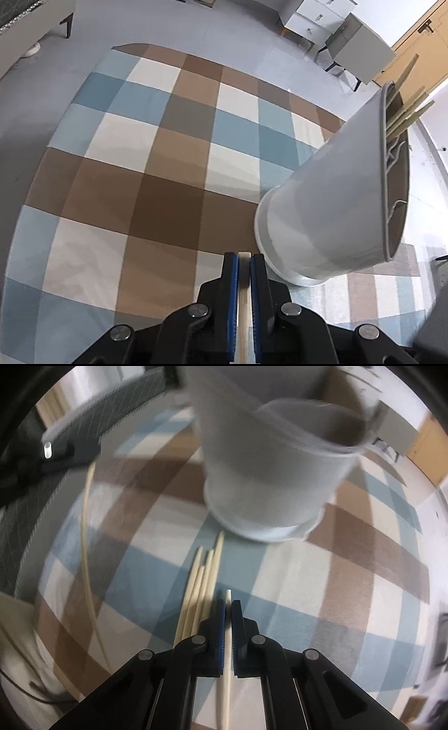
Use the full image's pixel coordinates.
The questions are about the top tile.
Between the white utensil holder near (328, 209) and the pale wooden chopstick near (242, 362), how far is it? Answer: 109 millimetres
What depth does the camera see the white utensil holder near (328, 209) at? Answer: 154 millimetres
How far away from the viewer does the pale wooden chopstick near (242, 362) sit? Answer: 104 millimetres
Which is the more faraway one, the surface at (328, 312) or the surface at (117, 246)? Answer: The surface at (328, 312)
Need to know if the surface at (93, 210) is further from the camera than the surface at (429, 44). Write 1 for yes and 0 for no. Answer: 0
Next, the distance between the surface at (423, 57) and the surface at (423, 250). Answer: 2212 millimetres
